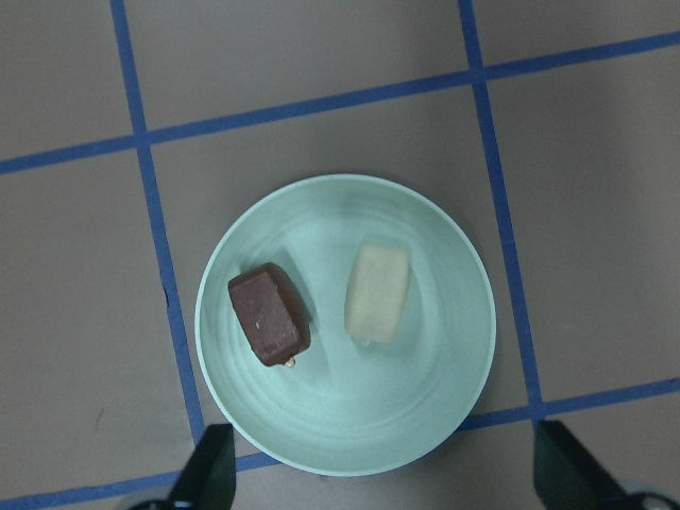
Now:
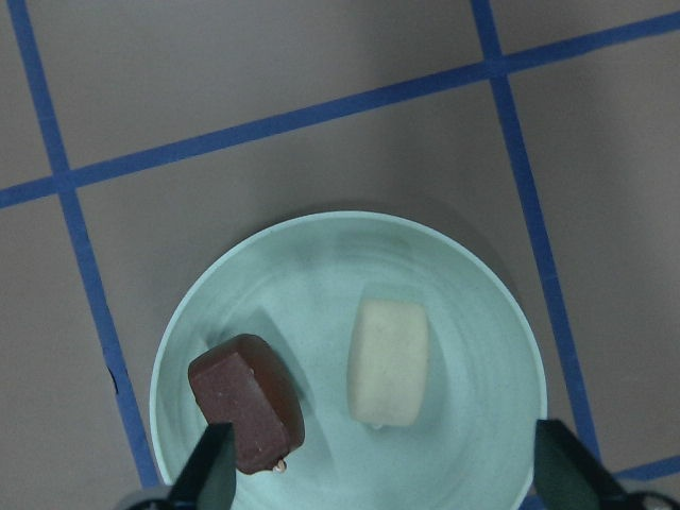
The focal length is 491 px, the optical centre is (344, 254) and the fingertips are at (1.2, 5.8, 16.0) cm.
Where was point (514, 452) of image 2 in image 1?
[469, 374]
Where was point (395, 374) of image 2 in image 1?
[381, 296]
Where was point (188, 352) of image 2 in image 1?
[226, 275]
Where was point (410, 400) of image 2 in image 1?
[391, 317]
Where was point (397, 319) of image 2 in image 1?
[386, 257]
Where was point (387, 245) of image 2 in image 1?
[383, 206]
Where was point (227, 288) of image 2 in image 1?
[260, 228]
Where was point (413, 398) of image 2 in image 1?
[393, 316]
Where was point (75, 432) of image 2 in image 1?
[132, 335]
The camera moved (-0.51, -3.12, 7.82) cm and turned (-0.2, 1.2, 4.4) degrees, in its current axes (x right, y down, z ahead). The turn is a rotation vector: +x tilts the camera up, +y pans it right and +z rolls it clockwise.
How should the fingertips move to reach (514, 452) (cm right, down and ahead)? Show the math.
Same point in image 1: (469, 374)
Lens distortion: small
Without the rotation = (469, 374) rotated by (0.2, -1.2, -4.4) degrees = (467, 362)
Disparity in y = 362 − 452 = -90 px
Pixels from centre = 362 − 254 = 108 px
Depth = (focal length × move down − pixels from centre × move ahead) / disparity = (491 × (-3.12) − 108 × 7.82) / (-90) = (-1531.92 − 844.56) / (-90) = -2376.48 / (-90) = 26.4 cm
Right of the camera = (x − centre x) × depth / focal length = (514 − 344) × 26.4 / 491 = 9.1 cm
Down from the camera = (y − centre y) × depth / focal length = (452 − 254) × 26.4 / 491 = 10.6 cm
Offset = (right, down, depth) − fingertips = (9.1, 10.6, 26.4) − (1.2, 5.8, 16.0) = (7.9, 4.8, 10.4) cm
Between the fingers? no
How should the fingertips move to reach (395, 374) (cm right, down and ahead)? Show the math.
Same point in image 1: (381, 296)
Lens distortion: small
Without the rotation = (381, 296) rotated by (0.2, -1.2, -4.4) degrees = (374, 292)
Disparity in y = 292 − 374 = -82 px
Pixels from centre = 292 − 254 = 38 px
Depth = (focal length × move down − pixels from centre × move ahead) / disparity = (491 × (-3.12) − 38 × 7.82) / (-82) = (-1531.92 − 297.16) / (-82) = -1829.08 / (-82) = 22.3 cm
Right of the camera = (x − centre x) × depth / focal length = (395 − 344) × 22.3 / 491 = 2.3 cm
Down from the camera = (y − centre y) × depth / focal length = (374 − 254) × 22.3 / 491 = 5.5 cm
Offset = (right, down, depth) − fingertips = (2.3, 5.5, 22.3) − (1.2, 5.8, 16.0) = (1.1, -0.3, 6.3) cm
Between the fingers? no
